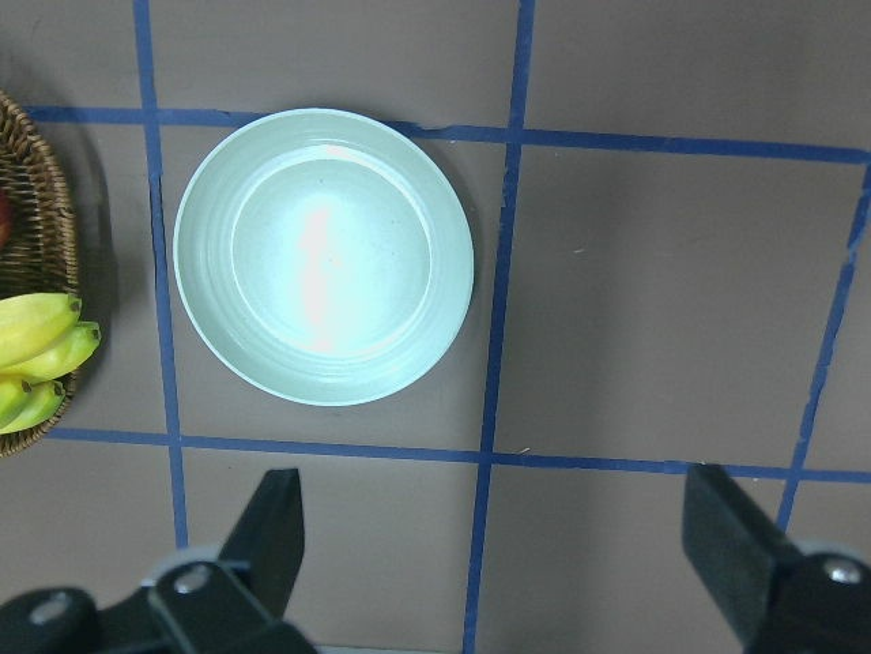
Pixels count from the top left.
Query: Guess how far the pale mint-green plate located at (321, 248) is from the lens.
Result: roughly 42.9cm
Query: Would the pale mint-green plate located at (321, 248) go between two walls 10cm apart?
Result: no
